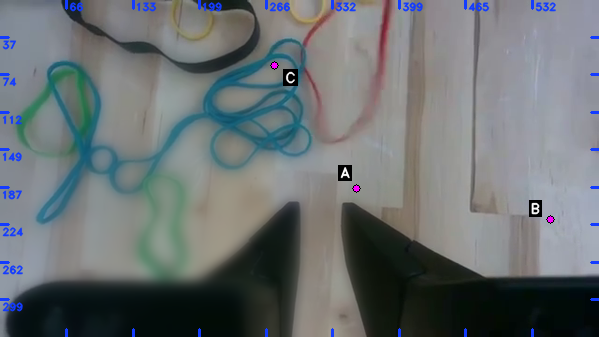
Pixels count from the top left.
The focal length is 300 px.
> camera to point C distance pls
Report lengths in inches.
8.5 in.
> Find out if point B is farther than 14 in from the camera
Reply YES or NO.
NO.
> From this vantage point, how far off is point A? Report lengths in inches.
8.0 in.
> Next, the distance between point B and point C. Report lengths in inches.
8.2 in.
